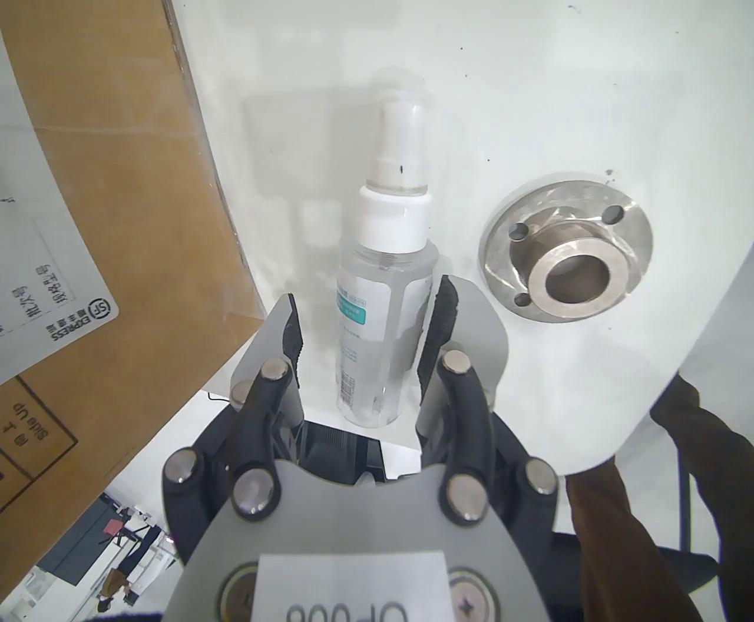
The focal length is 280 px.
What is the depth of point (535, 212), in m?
0.103
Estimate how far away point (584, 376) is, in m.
0.132
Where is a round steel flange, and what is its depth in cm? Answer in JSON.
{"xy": [566, 251], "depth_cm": 9.6}
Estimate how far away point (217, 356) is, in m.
0.145
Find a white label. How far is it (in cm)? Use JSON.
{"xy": [402, 586], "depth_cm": 4.6}
